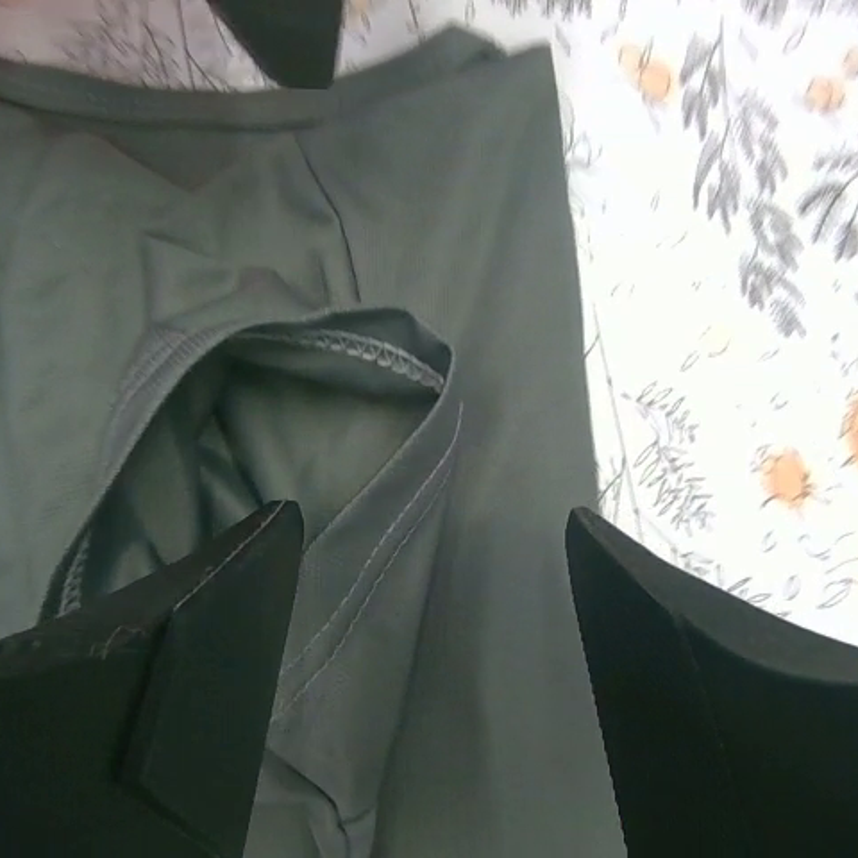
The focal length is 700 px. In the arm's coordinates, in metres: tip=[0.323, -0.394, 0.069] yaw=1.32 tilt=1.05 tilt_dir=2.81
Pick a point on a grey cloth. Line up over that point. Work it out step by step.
Grey cloth: pixel (413, 233)
Spot straight below the gripper: (414, 524)
Offset right in the picture ~ 0.000 m
Offset up in the picture ~ 0.081 m
Picture right, in the arm's axes = (cos(yaw), sin(yaw)) = (cos(1.32), sin(1.32)) = (0.248, 0.969)
Picture up, in the arm's axes = (-sin(yaw), cos(yaw)) = (-0.969, 0.248)
Move = offset right * picture right + offset up * picture up = 0.000 * (0.248, 0.969) + 0.081 * (-0.969, 0.248) = (-0.078, 0.020) m
Goal = tip + move = (0.323, -0.394) + (-0.078, 0.020) = (0.245, -0.374) m
Length of the move = sqrt((-0.078)**2 + 0.020**2) = 0.081 m
Already lined up (within 0.02 m)? 0.081 >= 0.02, so no
